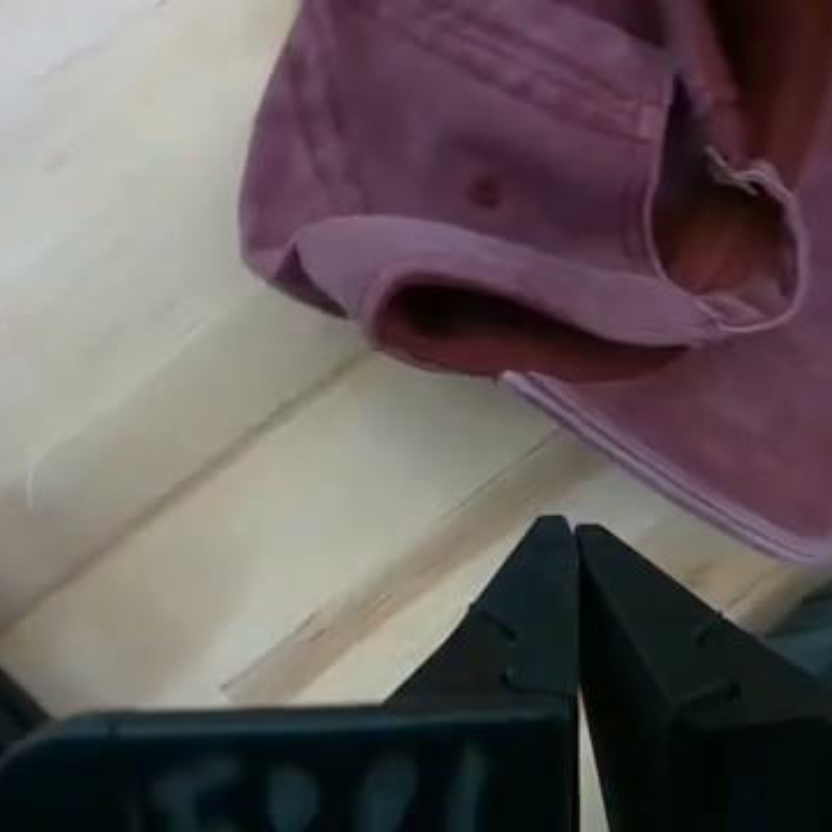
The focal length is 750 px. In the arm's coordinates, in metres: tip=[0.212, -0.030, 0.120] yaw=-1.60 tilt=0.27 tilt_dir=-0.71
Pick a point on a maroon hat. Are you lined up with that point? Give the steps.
Maroon hat: at (669, 220)
Going straight down, the gripper lands at: (478, 434)
Gap right in the picture ≈ 0.049 m
Gap up in the picture ≈ 0.060 m
Picture right, in the arm's axes = (cos(yaw), sin(yaw)) = (cos(-1.60), sin(-1.60)) = (-0.029, -1.000)
Picture up, in the arm's axes = (-sin(yaw), cos(yaw)) = (1.000, -0.029)
Move = gap right × picture right + gap up × picture up = 0.049 × (-0.029, -1.000) + 0.060 × (1.000, -0.029) = (0.059, -0.051) m
New position = tip + move = (0.212, -0.030) + (0.059, -0.051) = (0.271, -0.081) m
Length of the move = √(0.059² + (-0.051)²) = 0.078 m
Lined up (within 0.02 m)? 0.078 ≥ 0.02, so no
